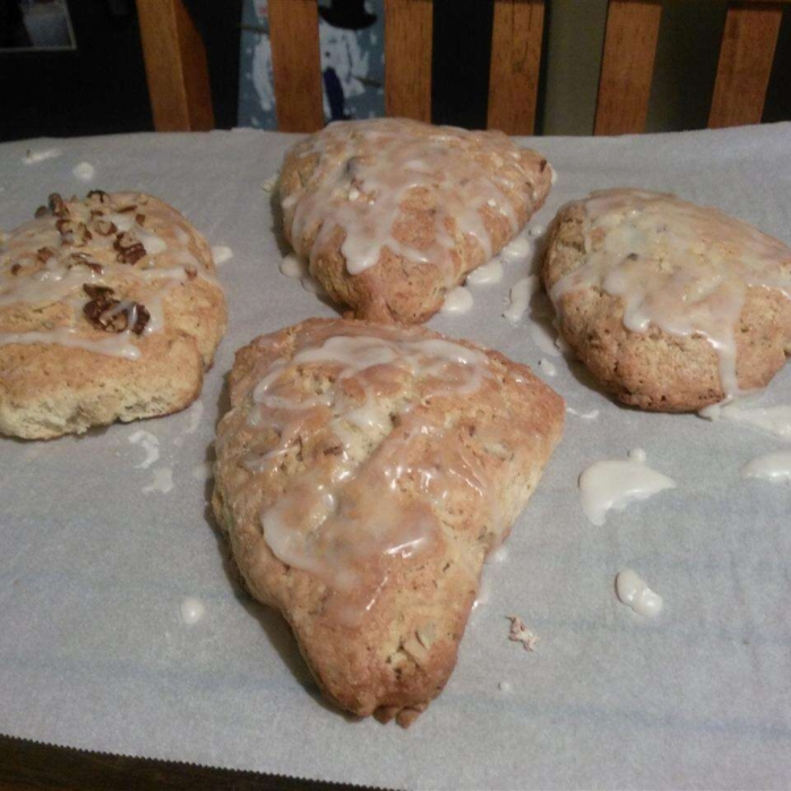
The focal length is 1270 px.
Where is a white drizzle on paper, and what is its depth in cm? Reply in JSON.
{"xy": [618, 485], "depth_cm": 36.8}
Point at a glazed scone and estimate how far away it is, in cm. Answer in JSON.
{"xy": [375, 493], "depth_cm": 33.3}
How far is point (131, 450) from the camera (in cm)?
38.5
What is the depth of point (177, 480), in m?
0.375
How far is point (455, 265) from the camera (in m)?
0.425
